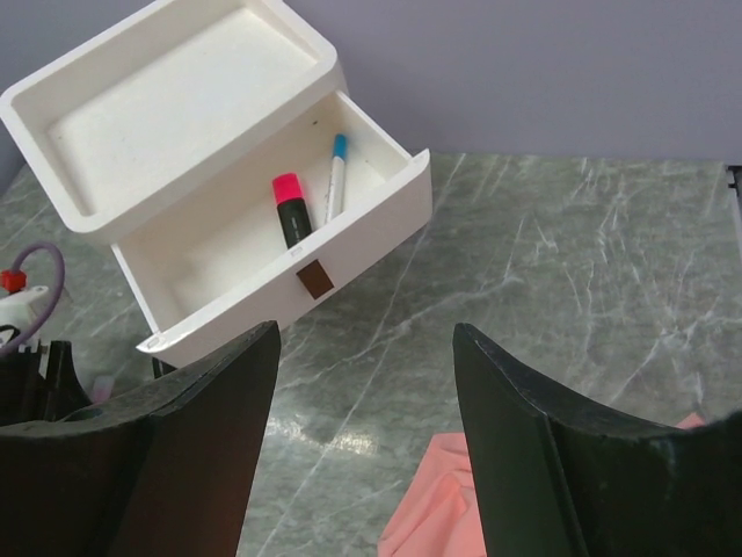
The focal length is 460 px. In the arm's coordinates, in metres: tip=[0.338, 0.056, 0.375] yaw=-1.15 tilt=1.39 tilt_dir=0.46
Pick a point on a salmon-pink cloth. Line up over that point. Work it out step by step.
Salmon-pink cloth: at (434, 522)
Spot straight below the gripper: (442, 468)
Offset right in the picture: about -0.010 m
Offset up in the picture: about -0.048 m
Picture right, in the arm's axes = (cos(yaw), sin(yaw)) = (cos(-1.15), sin(-1.15)) = (0.408, -0.913)
Picture up, in the arm's axes = (-sin(yaw), cos(yaw)) = (0.913, 0.408)
Move = offset right * picture right + offset up * picture up = -0.010 * (0.408, -0.913) + (-0.048) * (0.913, 0.408) = (-0.048, -0.010) m
Goal = tip + move = (0.338, 0.056) + (-0.048, -0.010) = (0.290, 0.046) m
Length of the move = sqrt((-0.048)^2 + (-0.010)^2) = 0.049 m
Lined up before the move (within 0.02 m)? 0.049 >= 0.02, so no
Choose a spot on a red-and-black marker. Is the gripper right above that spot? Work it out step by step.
Red-and-black marker: at (286, 188)
Spot straight below the gripper: (442, 468)
Offset right in the picture: about -0.123 m
Offset up in the picture: about 0.230 m
Picture right, in the arm's axes = (cos(yaw), sin(yaw)) = (cos(-1.15), sin(-1.15)) = (0.408, -0.913)
Picture up, in the arm's axes = (-sin(yaw), cos(yaw)) = (0.913, 0.408)
Move = offset right * picture right + offset up * picture up = -0.123 * (0.408, -0.913) + 0.230 * (0.913, 0.408) = (0.160, 0.206) m
Goal = tip + move = (0.338, 0.056) + (0.160, 0.206) = (0.498, 0.262) m
Length of the move = sqrt(0.160^2 + 0.206^2) = 0.261 m
Lined up (within 0.02 m)? 0.261 >= 0.02, so no
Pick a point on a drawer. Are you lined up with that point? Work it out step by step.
Drawer: at (210, 267)
Spot straight below the gripper: (442, 468)
Offset right in the picture: about -0.198 m
Offset up in the picture: about 0.161 m
Picture right, in the arm's axes = (cos(yaw), sin(yaw)) = (cos(-1.15), sin(-1.15)) = (0.408, -0.913)
Picture up, in the arm's axes = (-sin(yaw), cos(yaw)) = (0.913, 0.408)
Move = offset right * picture right + offset up * picture up = -0.198 * (0.408, -0.913) + 0.161 * (0.913, 0.408) = (0.066, 0.246) m
Goal = tip + move = (0.338, 0.056) + (0.066, 0.246) = (0.404, 0.302) m
Length of the move = sqrt(0.066^2 + 0.246^2) = 0.255 m
Lined up (within 0.02 m)? 0.255 >= 0.02, so no
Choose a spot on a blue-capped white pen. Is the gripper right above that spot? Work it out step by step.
Blue-capped white pen: at (336, 190)
Spot straight below the gripper: (442, 468)
Offset right in the picture: about -0.076 m
Offset up in the picture: about 0.229 m
Picture right, in the arm's axes = (cos(yaw), sin(yaw)) = (cos(-1.15), sin(-1.15)) = (0.408, -0.913)
Picture up, in the arm's axes = (-sin(yaw), cos(yaw)) = (0.913, 0.408)
Move = offset right * picture right + offset up * picture up = -0.076 * (0.408, -0.913) + 0.229 * (0.913, 0.408) = (0.178, 0.163) m
Goal = tip + move = (0.338, 0.056) + (0.178, 0.163) = (0.516, 0.219) m
Length of the move = sqrt(0.178^2 + 0.163^2) = 0.241 m
Lined up (within 0.02 m)? 0.241 >= 0.02, so no
